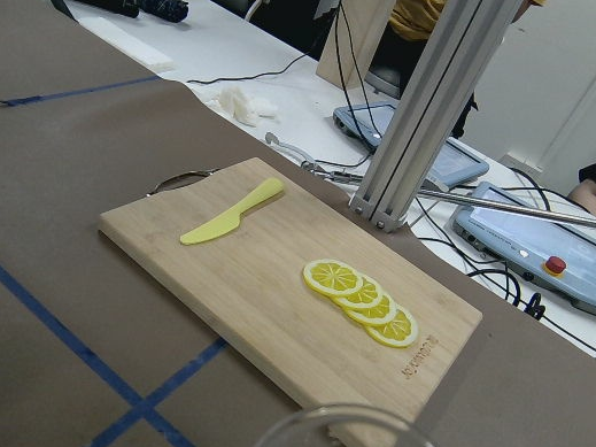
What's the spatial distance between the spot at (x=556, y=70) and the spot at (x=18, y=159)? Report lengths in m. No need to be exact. 2.21 meters
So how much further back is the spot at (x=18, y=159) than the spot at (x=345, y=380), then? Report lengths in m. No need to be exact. 0.12 meters
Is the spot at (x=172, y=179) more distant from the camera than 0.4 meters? yep
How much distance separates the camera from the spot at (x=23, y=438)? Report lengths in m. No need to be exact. 0.34 meters
